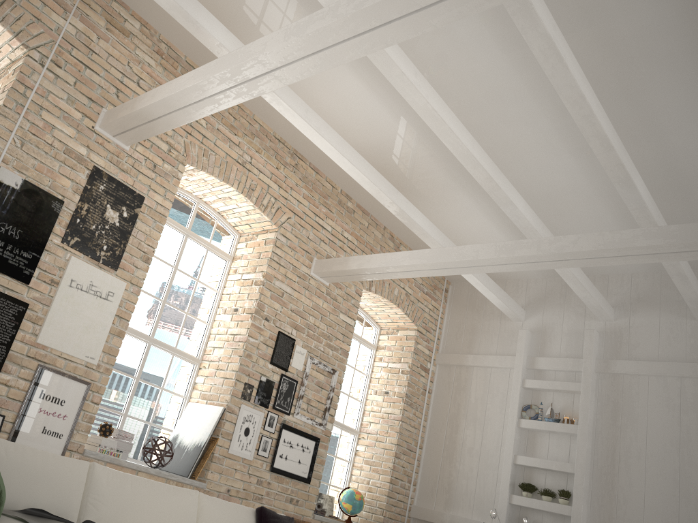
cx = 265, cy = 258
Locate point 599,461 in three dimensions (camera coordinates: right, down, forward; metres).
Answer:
(4.01, 2.44, 7.30)

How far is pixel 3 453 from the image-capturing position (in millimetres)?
3439

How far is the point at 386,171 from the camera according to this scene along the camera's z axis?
7.31 metres

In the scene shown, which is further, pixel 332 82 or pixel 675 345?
pixel 675 345

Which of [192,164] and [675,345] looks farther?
[675,345]

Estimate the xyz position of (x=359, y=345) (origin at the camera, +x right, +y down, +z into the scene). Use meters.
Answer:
(1.42, 1.31, 9.13)

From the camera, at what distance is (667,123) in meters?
5.39

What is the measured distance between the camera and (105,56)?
561cm

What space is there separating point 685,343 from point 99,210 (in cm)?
688

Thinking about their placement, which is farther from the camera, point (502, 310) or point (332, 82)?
point (502, 310)

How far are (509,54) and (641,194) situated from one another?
66.9 inches

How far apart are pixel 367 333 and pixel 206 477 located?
13.2 feet

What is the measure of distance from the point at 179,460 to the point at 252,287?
6.59 feet

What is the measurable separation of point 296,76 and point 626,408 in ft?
20.0

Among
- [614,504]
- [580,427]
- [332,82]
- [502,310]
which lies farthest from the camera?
[502,310]

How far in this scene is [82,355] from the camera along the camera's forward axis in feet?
17.0

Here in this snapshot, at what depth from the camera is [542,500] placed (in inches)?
292

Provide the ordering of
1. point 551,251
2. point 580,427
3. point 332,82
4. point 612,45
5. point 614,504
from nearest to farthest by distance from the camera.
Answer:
point 612,45, point 551,251, point 332,82, point 614,504, point 580,427

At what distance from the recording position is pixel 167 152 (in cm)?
603

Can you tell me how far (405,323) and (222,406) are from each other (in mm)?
3752

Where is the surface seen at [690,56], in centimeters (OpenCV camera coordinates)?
(328, -156, 469)

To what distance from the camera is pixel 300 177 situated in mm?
7406

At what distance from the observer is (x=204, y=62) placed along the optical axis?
633 centimetres
